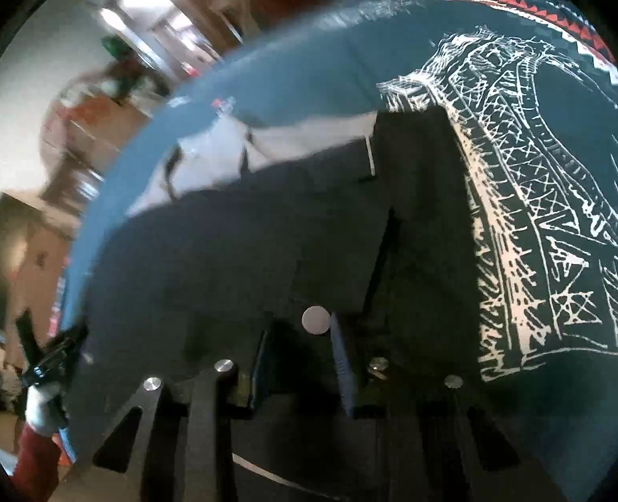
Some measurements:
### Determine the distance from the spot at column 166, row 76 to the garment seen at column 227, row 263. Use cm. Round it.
Straight line: 246 centimeters.

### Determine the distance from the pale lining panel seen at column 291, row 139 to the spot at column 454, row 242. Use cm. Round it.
Straight line: 16 centimeters.

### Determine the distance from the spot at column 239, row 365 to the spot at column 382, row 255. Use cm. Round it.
Straight line: 9 centimeters.

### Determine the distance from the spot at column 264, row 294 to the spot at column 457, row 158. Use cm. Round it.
Straight line: 15 centimeters.

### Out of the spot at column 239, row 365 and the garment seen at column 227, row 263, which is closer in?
That would be the spot at column 239, row 365.

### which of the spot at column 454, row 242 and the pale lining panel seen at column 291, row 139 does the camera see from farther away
It's the pale lining panel seen at column 291, row 139.

